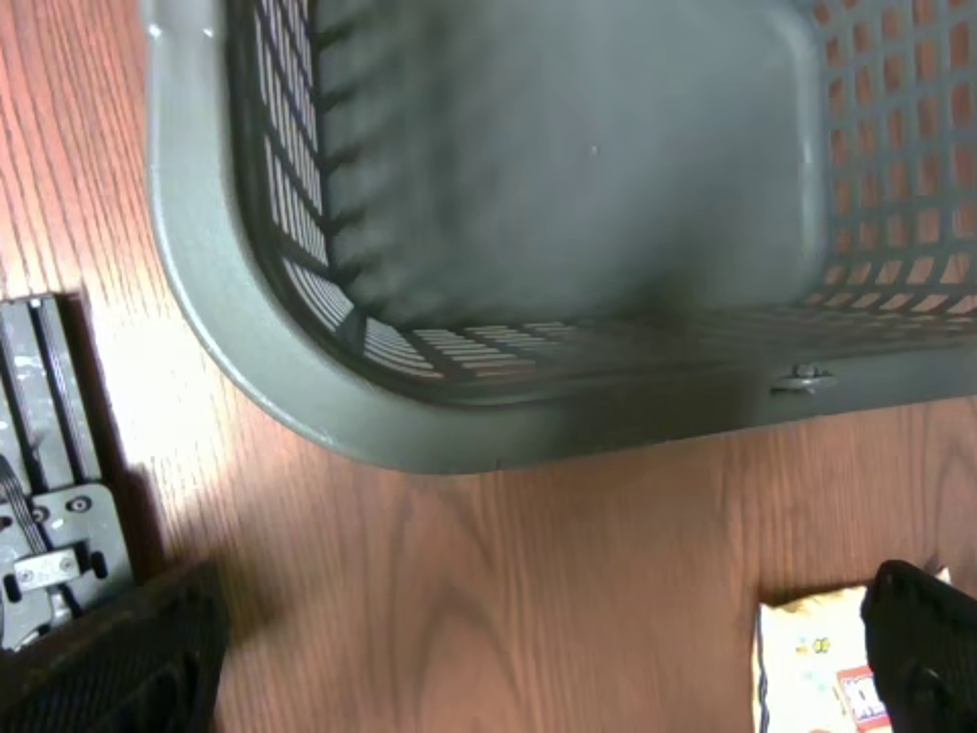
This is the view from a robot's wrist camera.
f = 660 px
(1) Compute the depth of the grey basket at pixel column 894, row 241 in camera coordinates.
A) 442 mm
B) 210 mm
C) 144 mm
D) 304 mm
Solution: A)
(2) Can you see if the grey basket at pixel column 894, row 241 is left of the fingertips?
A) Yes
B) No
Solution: B)
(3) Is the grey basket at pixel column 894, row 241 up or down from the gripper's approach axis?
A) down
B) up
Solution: A)
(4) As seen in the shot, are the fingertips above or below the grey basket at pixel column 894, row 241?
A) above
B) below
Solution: B)
